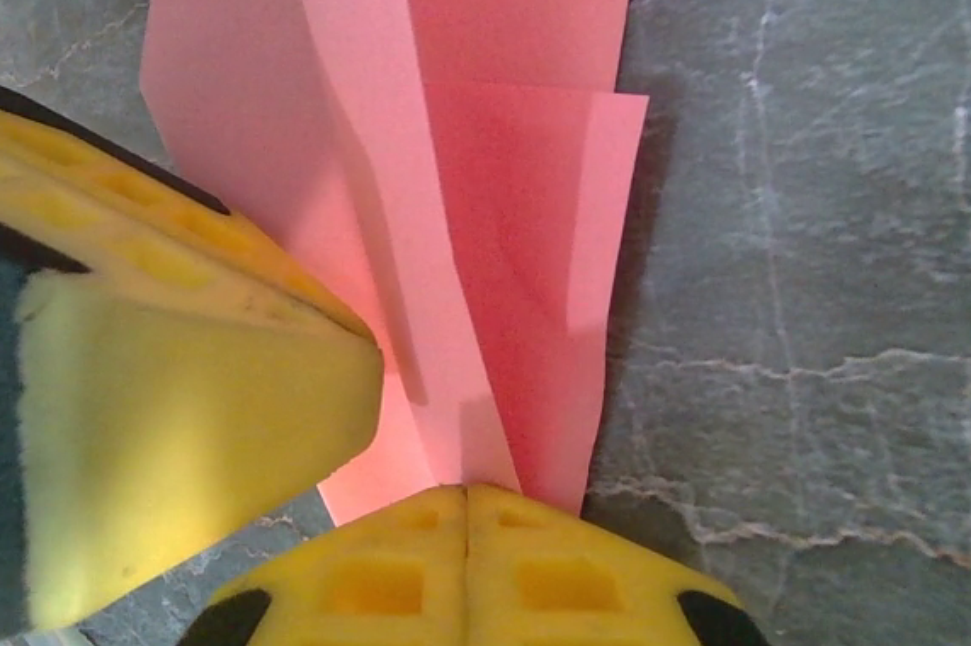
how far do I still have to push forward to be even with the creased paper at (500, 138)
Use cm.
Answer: The creased paper at (500, 138) lies ahead of the gripper tips, along the gripper axis, by 1.9 centimeters.
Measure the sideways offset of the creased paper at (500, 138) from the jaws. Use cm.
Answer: Compared with the fingertips, the creased paper at (500, 138) sits off to the side by 0.3 centimeters to the right.
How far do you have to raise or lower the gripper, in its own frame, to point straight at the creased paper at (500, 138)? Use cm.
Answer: In gripper coordinates, the vertical correction needed to align with the creased paper at (500, 138) is 4.9 centimeters up.
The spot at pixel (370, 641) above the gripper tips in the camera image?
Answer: No.
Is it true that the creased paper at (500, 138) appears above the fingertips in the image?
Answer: Yes.
